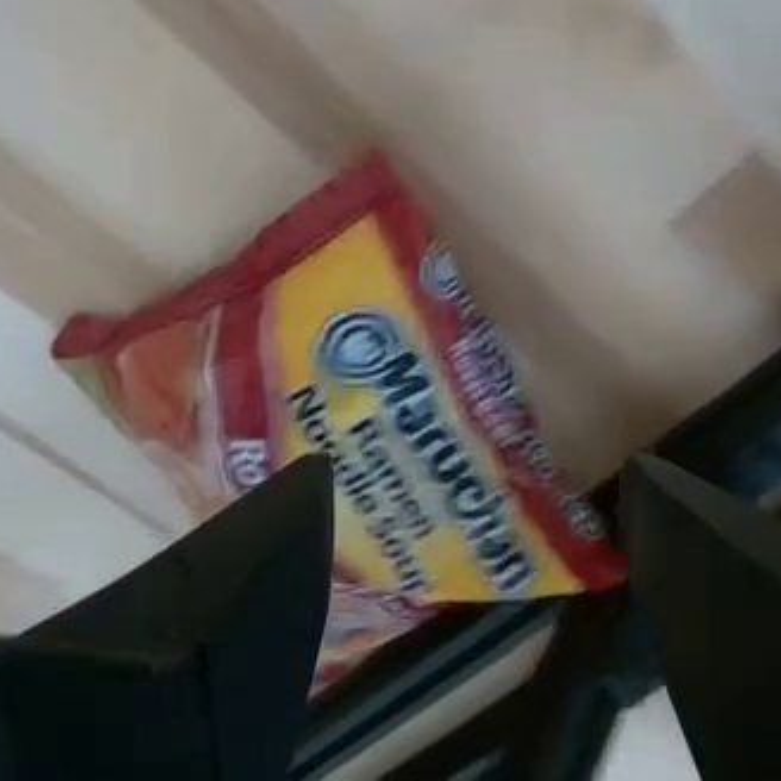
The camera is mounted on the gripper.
The straight-line distance between the gripper tips and the red-and-yellow packet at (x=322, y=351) is 8 centimeters.
